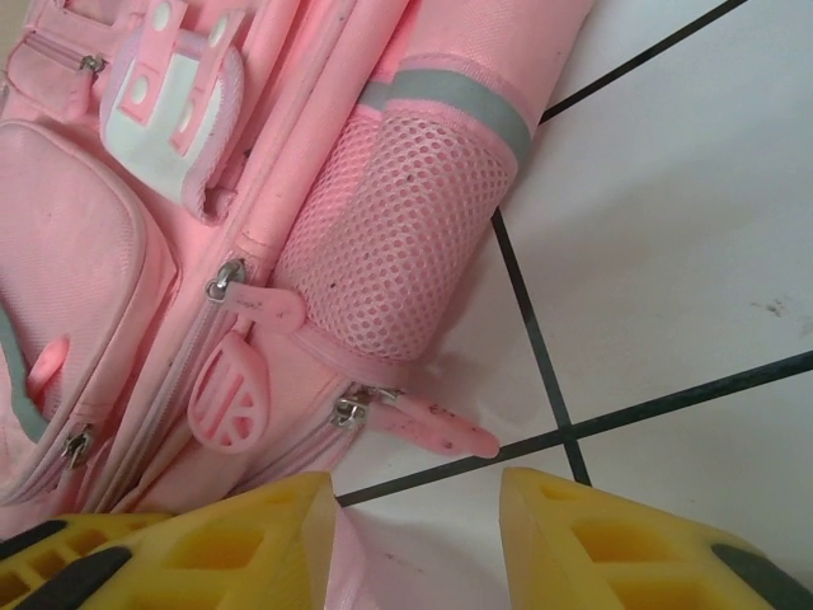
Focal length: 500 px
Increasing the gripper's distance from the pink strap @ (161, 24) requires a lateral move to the right.
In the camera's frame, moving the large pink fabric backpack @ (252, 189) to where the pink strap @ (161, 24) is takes 0.059 m to the left, 0.089 m up and 0.057 m forward.
